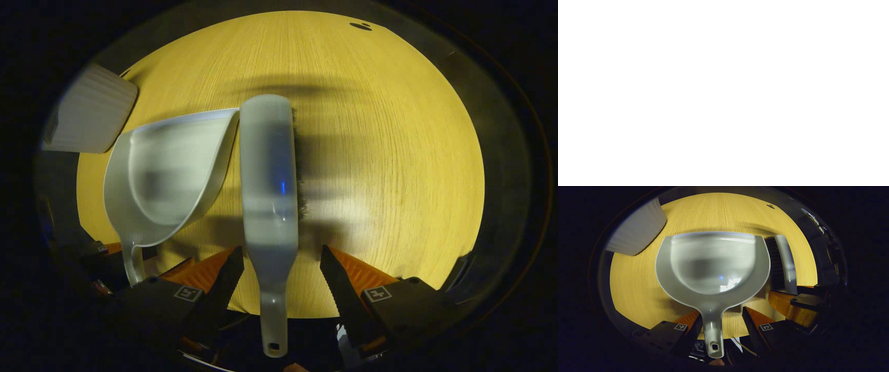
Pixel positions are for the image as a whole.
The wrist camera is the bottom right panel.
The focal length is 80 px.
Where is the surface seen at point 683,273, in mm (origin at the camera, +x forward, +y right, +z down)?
(140, -72, -14)

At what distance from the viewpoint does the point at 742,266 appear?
0.480 ft

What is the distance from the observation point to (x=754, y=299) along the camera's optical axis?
154 mm

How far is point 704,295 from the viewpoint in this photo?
0.139 meters

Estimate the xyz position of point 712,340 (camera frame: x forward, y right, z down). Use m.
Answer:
(0.090, -0.016, 0.098)

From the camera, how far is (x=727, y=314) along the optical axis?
14.9 cm

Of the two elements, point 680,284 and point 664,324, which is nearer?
point 664,324

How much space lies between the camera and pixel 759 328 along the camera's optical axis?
7.1 centimetres

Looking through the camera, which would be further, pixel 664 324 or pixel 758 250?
pixel 758 250

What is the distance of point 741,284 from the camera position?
145 mm

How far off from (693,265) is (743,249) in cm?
9.8

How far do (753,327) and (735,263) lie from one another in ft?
0.391

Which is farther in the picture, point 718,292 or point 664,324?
point 718,292

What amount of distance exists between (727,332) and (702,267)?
167 millimetres

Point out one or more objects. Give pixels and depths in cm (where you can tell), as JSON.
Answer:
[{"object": "wooden desktop", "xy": [635, 289]}, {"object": "broom", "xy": [785, 263]}, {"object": "grey dustpan", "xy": [713, 263], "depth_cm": 14.3}, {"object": "white ribbed bin", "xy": [638, 229]}]

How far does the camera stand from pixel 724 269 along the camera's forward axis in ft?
0.475

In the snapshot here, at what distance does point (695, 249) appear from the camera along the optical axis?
0.135 metres

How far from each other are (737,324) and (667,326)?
13.7 centimetres
